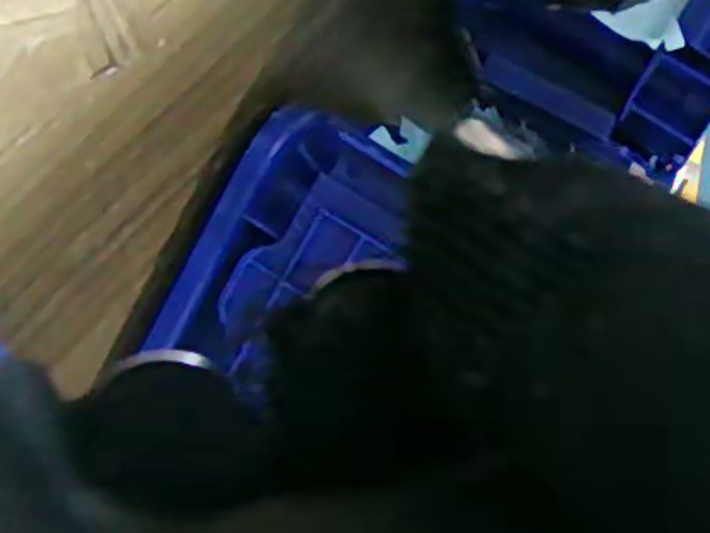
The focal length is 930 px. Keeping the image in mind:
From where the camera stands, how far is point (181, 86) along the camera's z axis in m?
0.300

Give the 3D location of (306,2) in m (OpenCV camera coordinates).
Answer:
(-0.015, -0.092, 0.340)

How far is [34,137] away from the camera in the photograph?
252mm

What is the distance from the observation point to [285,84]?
362 mm

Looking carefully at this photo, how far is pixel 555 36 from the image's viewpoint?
43.0 cm

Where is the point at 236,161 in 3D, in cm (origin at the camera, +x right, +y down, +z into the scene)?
(-4.1, -3.9, 36.4)

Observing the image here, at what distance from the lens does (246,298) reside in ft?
1.076

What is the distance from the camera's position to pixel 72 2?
0.236 m

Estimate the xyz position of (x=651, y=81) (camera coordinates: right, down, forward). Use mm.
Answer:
(136, -85, 414)

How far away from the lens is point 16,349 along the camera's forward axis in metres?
0.302

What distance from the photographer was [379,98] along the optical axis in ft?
1.537

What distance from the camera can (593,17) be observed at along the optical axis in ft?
1.367
